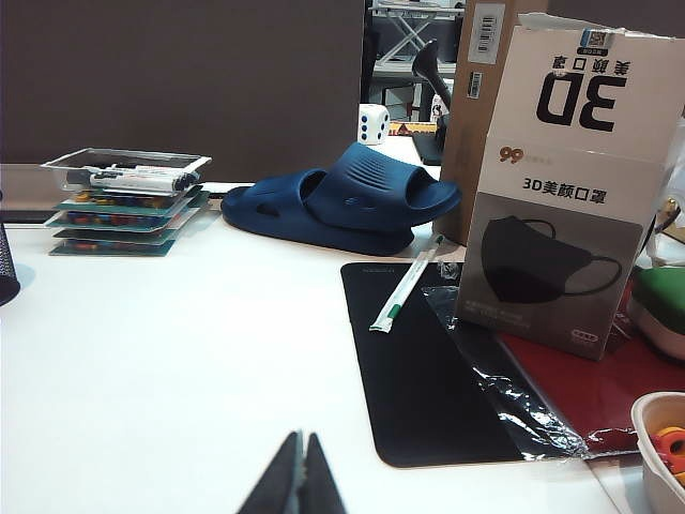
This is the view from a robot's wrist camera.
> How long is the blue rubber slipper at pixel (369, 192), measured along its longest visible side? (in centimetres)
13.7 cm
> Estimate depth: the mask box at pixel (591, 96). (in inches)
13.3 in
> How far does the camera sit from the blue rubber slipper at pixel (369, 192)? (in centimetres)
56.5 cm
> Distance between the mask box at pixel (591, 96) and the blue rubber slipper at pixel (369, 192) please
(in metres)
0.270 m
